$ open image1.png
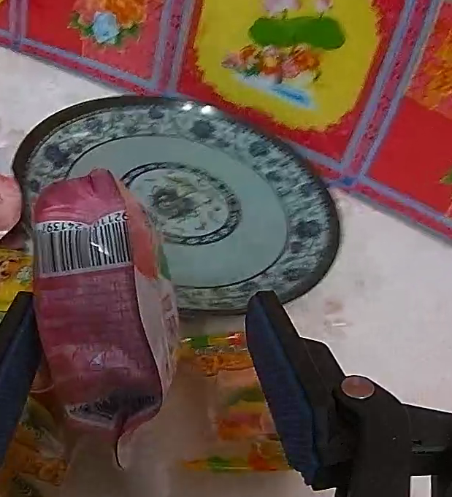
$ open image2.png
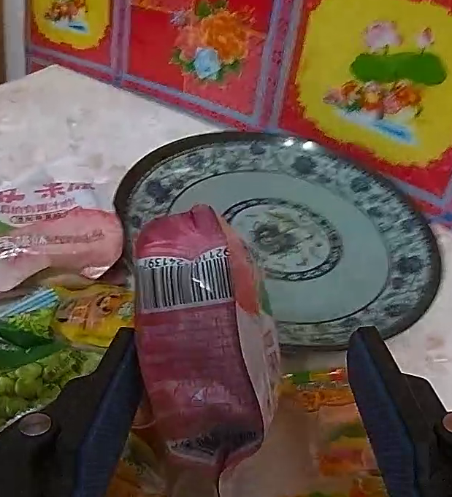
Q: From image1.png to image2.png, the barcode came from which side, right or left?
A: left
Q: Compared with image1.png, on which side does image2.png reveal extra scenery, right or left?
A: left
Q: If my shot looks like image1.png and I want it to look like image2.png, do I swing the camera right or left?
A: left
